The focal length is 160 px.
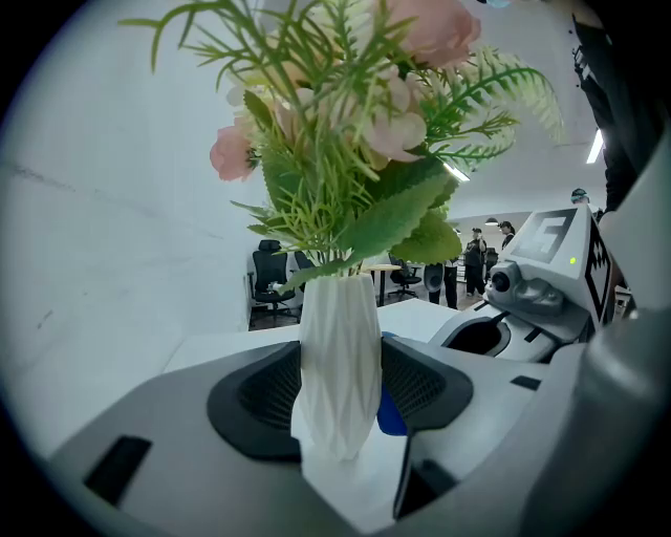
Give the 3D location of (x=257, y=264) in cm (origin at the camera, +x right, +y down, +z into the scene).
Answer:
(-112.3, -2.3, 206.1)

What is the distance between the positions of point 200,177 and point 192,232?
0.216 m

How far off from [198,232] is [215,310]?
1.321 feet

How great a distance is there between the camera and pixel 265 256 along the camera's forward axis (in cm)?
213.6

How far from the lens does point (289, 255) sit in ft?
7.915

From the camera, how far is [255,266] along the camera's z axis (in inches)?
80.69

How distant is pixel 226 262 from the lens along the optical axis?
0.951 m

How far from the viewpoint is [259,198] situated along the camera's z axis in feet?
6.755

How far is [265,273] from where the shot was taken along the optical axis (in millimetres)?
2101

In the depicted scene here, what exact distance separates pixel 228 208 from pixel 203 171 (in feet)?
1.715

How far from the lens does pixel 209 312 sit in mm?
572

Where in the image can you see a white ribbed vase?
(339, 367)

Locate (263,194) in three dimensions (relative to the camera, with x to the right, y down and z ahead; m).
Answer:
(-1.098, -1.067, 2.092)

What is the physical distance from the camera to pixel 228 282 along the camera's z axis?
968mm
